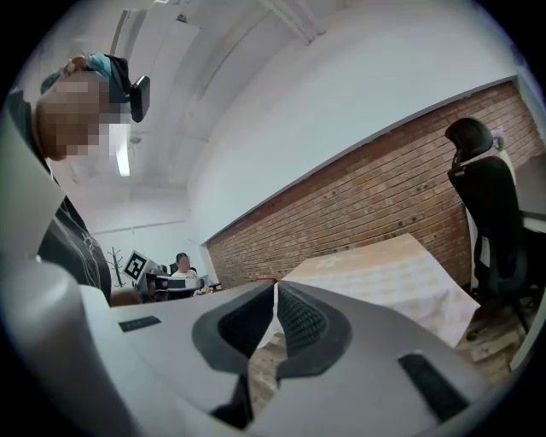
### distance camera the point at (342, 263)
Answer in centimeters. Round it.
73 cm

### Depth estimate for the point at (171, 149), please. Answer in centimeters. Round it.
213 cm

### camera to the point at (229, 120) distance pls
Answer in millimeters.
1772 mm

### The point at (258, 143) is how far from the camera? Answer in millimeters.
1424 mm

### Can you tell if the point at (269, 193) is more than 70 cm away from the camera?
yep

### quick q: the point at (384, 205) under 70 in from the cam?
yep

